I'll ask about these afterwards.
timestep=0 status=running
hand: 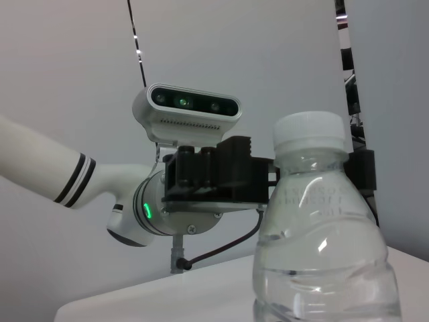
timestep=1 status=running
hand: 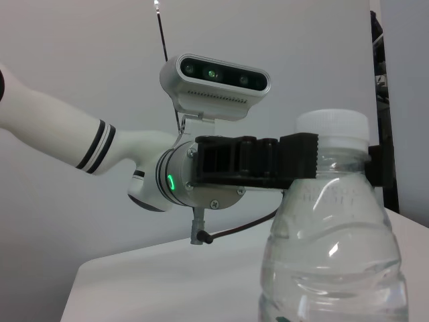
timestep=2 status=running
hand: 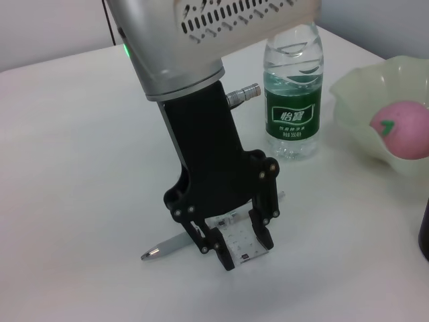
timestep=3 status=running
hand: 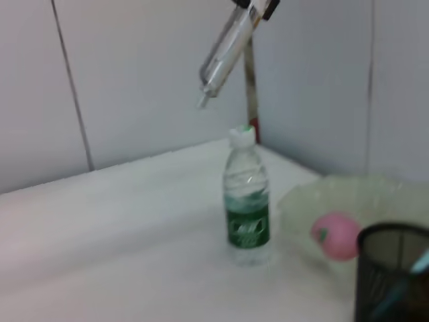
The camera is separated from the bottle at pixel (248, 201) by 50.3 cm.
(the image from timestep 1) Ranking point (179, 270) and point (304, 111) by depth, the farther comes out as point (304, 111).
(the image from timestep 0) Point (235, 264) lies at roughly 79.9 cm from the camera.
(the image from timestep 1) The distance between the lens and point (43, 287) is 77.9 cm.
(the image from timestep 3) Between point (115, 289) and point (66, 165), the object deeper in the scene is point (66, 165).
